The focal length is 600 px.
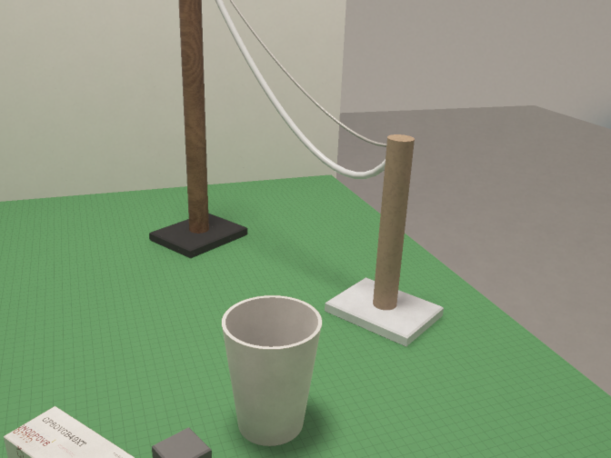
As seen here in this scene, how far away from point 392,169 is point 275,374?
0.892ft

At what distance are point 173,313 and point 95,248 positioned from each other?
228mm

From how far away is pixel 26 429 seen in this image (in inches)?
19.25

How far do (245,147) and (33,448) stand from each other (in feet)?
2.504

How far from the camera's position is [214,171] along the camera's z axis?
1151mm

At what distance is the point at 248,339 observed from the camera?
55.2 centimetres

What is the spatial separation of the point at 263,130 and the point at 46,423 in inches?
29.71

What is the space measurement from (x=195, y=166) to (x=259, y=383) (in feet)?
1.469

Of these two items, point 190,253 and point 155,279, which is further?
point 190,253

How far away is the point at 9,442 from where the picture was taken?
18.84 inches

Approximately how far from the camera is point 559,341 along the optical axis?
81.59 inches

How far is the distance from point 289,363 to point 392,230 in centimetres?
24.5

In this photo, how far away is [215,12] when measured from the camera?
3.416 feet

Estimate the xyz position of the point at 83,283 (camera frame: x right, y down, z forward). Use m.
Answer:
(-0.285, 0.071, 0.787)

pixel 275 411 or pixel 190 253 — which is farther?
pixel 190 253

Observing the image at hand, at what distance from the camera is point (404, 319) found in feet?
2.297

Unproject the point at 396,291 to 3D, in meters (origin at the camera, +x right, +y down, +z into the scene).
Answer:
(0.109, 0.074, 0.714)

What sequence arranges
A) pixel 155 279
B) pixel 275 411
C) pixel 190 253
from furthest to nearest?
1. pixel 190 253
2. pixel 155 279
3. pixel 275 411

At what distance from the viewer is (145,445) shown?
1.729 feet

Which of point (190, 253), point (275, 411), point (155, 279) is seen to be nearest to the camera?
point (275, 411)

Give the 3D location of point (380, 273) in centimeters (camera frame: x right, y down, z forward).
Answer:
(8.8, 5.3, 70.3)

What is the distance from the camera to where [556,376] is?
63.0 centimetres
